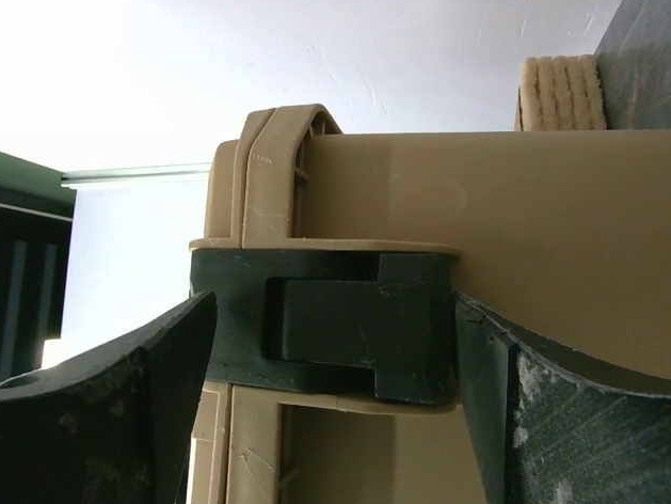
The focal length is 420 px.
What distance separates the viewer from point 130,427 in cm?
8.6

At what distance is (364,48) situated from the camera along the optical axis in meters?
0.397

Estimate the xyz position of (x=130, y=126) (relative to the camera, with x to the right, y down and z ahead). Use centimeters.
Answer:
(-30.6, -18.7, 61.9)

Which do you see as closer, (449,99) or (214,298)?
(214,298)

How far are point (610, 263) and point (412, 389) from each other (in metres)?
0.078

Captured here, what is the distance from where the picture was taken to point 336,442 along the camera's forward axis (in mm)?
155

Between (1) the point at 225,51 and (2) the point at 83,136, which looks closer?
(1) the point at 225,51

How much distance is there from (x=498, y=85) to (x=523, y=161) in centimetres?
35.0

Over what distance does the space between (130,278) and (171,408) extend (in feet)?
2.702

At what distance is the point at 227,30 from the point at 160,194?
530 millimetres

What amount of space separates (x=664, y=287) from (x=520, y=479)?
0.087 metres

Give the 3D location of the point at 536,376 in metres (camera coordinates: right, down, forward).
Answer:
(0.040, 0.025, 0.084)

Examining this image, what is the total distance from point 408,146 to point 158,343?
113 mm

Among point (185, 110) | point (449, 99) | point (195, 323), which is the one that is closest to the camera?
point (195, 323)

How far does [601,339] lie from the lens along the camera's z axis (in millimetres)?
137

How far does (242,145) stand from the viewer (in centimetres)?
17.0

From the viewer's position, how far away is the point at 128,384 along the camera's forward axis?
8.6 centimetres

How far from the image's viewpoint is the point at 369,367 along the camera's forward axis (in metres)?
0.144

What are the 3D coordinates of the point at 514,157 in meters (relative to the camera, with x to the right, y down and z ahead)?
(0.065, -0.034, 0.151)

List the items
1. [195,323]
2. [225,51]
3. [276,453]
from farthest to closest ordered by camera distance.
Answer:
[225,51] → [276,453] → [195,323]

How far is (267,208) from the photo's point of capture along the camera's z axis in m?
0.160

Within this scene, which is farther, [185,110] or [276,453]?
[185,110]

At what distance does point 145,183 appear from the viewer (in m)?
0.843
